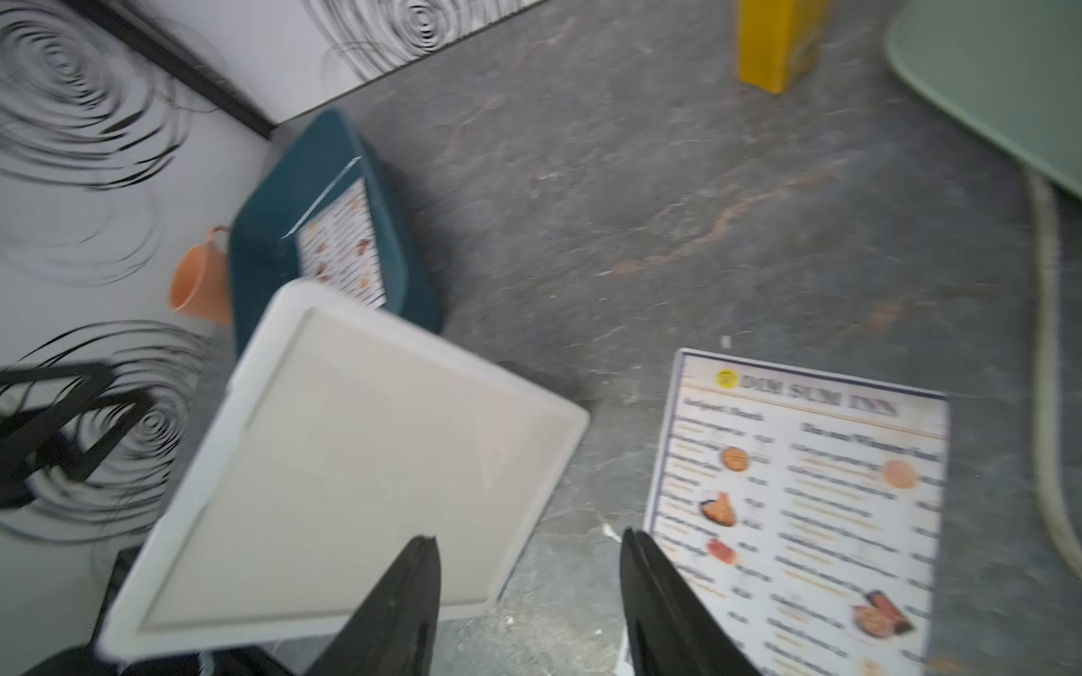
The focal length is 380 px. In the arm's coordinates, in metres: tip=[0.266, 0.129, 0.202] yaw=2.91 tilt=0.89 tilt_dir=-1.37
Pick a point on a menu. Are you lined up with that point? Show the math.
Menu: pixel (794, 505)
Spot straight below the gripper: (663, 503)
Error right in the image ≈ 0.076 m
Error up in the image ≈ 0.001 m
Image right, in the arm's axes = (cos(yaw), sin(yaw)) = (cos(2.91), sin(2.91)) = (-0.973, 0.230)
Image up, in the arm's axes = (-sin(yaw), cos(yaw)) = (-0.230, -0.973)
Move = error right * image right + error up * image up = 0.076 * (-0.973, 0.230) + 0.001 * (-0.230, -0.973) = (-0.074, 0.017) m
New position = tip + move = (0.266, 0.129) + (-0.074, 0.017) = (0.192, 0.146) m
Length of the move = sqrt((-0.074)^2 + 0.017^2) = 0.076 m
Lined up (within 0.02 m)? 0.076 >= 0.02, so no
